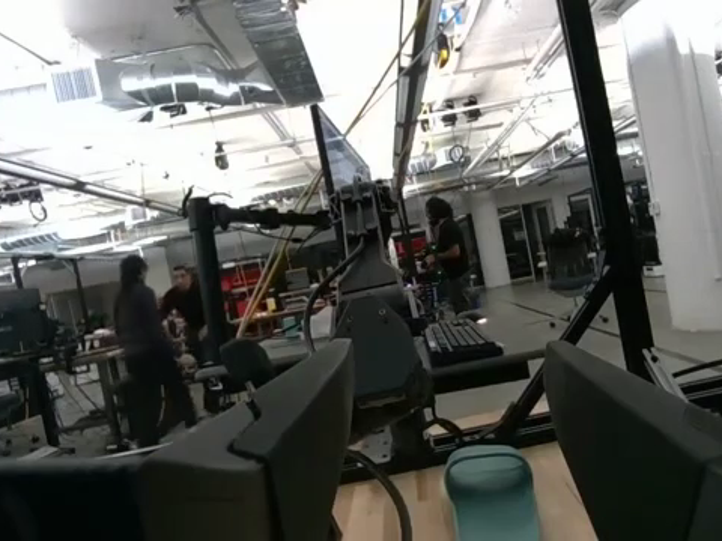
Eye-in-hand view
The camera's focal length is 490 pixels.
**Question:** I'd like the distance from the camera to the surface at (50, 218). Answer in meters.
**Answer:** about 5.08 metres

**Question:** Estimate depth: the surface at (713, 206). Answer in meters.
**Answer:** about 2.81 metres

**Question:** Quick one: depth of the surface at (453, 140)? Answer in meters.
**Answer:** about 4.94 metres

**Question:** What is the true 3D distance from the surface at (453, 140) to the surface at (713, 206)? Answer in meters.
**Answer:** about 2.63 metres

**Question:** Not the pixel distance, the real one: how far is the surface at (570, 383) from the surface at (274, 56)? Answer in meters.
**Answer:** about 3.35 metres

**Question:** Estimate the real-world distance between the surface at (158, 48) and the surface at (50, 218). Answer in meters.
**Answer:** about 2.58 metres

